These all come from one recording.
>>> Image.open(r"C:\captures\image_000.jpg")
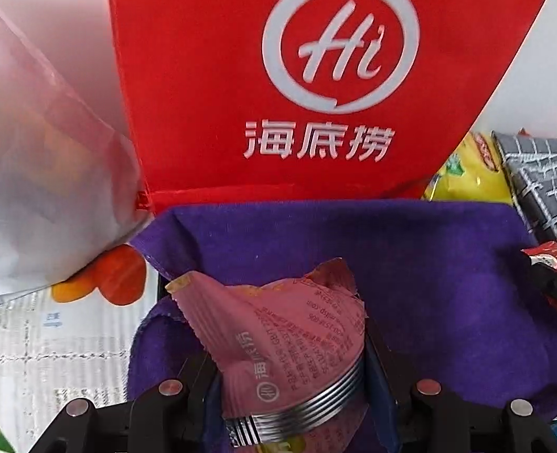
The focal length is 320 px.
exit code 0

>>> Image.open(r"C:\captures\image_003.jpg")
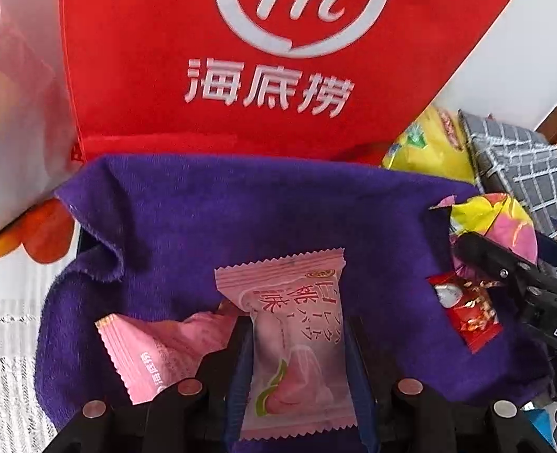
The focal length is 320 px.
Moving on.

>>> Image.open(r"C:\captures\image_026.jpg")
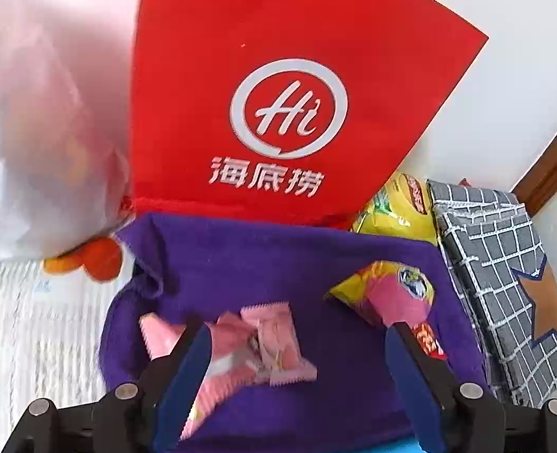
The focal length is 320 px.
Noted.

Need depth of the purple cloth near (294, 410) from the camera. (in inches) about 9.1 in
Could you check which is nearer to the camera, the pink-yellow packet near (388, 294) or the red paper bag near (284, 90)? the red paper bag
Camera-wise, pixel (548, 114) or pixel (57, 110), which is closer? pixel (57, 110)
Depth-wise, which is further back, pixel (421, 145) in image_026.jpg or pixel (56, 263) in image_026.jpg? pixel (421, 145) in image_026.jpg
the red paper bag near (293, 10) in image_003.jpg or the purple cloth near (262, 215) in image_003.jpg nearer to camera the red paper bag
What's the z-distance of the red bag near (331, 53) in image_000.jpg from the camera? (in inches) about 5.8 in
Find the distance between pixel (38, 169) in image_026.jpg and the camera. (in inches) about 6.9 in
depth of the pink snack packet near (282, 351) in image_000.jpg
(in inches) about 3.3 in
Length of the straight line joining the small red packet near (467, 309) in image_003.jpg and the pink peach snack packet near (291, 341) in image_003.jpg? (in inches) about 7.1 in
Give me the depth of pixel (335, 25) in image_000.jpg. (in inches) about 5.2 in
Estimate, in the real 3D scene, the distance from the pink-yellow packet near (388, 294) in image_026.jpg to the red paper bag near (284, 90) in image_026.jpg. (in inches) about 7.1 in
